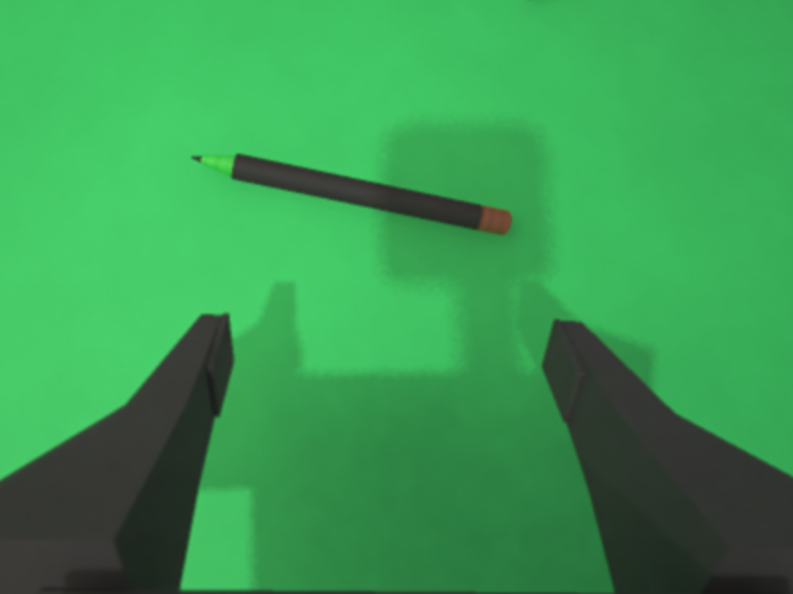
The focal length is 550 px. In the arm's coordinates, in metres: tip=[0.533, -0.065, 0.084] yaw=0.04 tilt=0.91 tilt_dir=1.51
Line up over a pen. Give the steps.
Pen: at (359, 192)
Where the gripper would land if lowered straight down: (351, 370)
Offset right in the picture ≈ 0.000 m
Offset up in the picture ≈ 0.060 m
Picture right, in the arm's axes = (cos(yaw), sin(yaw)) = (cos(0.04), sin(0.04)) = (0.999, 0.040)
Picture up, in the arm's axes = (-sin(yaw), cos(yaw)) = (-0.040, 0.999)
Move = offset right × picture right + offset up × picture up = 0.000 × (0.999, 0.040) + 0.060 × (-0.040, 0.999) = (-0.002, 0.060) m
Goal = tip + move = (0.533, -0.065) + (-0.002, 0.060) = (0.531, -0.005) m
Distance to move = √((-0.002)² + 0.060²) = 0.060 m
Lined up to begin with (within 0.02 m)? 0.060 ≥ 0.02, so no
